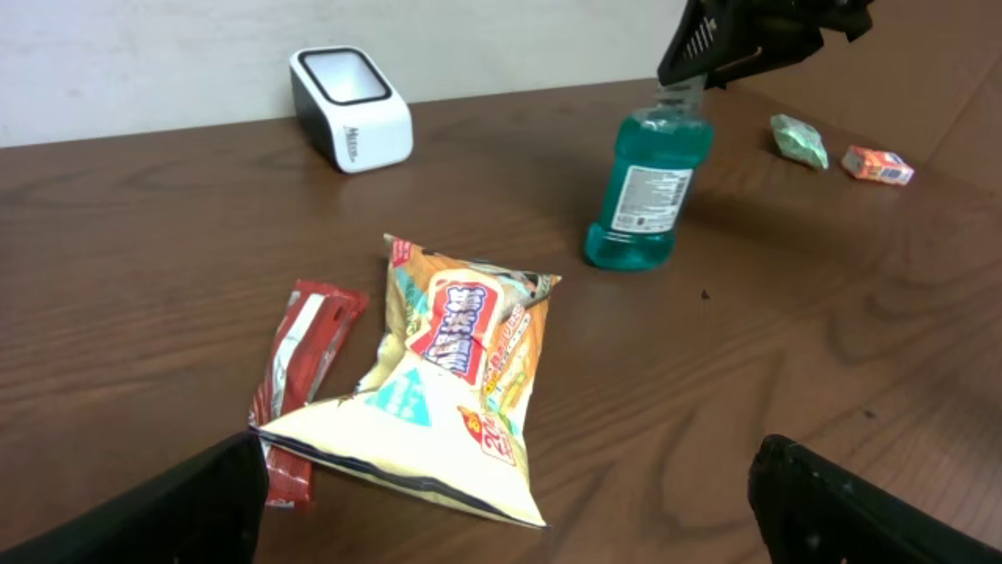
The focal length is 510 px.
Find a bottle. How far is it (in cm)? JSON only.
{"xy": [666, 135], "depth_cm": 35.9}
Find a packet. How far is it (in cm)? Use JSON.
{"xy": [423, 433], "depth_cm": 24.1}
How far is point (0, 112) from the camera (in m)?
0.46
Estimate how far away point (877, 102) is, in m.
0.80
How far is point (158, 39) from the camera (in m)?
0.49
